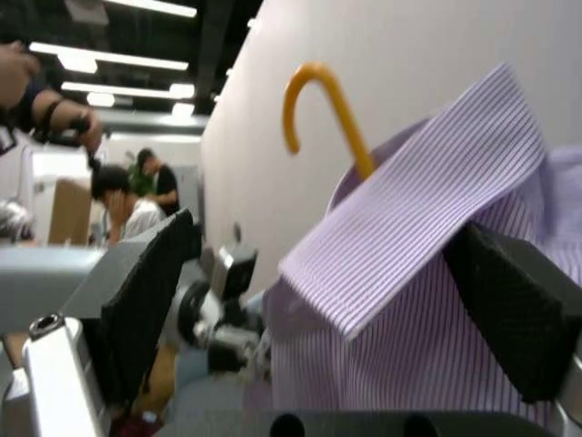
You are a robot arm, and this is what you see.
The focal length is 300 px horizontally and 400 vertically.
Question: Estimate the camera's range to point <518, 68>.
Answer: Around 62.5 cm

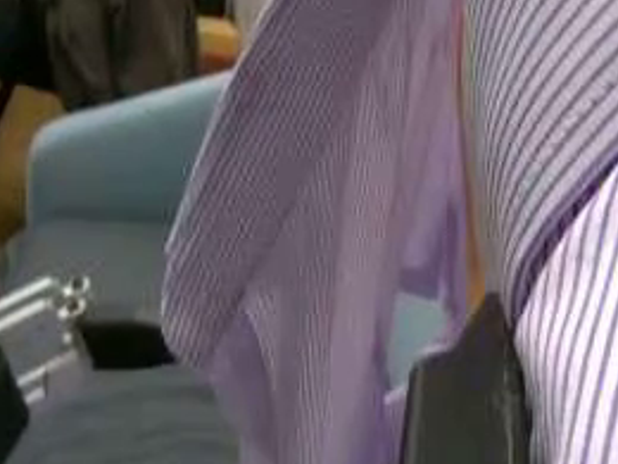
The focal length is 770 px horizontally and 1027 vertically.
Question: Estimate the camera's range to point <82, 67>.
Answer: Around 184.9 cm

